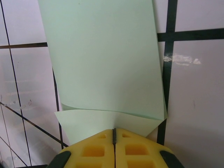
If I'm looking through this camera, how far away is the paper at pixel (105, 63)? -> 8.8 centimetres
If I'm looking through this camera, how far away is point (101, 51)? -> 8.8 centimetres
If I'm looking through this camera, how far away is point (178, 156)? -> 7.2 centimetres
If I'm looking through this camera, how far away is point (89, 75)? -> 9.9 centimetres
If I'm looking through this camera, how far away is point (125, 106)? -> 8.6 centimetres
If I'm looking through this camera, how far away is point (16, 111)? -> 21.5 centimetres
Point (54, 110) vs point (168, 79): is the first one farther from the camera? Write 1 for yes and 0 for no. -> 1
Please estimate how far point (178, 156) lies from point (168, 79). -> 4.1 centimetres
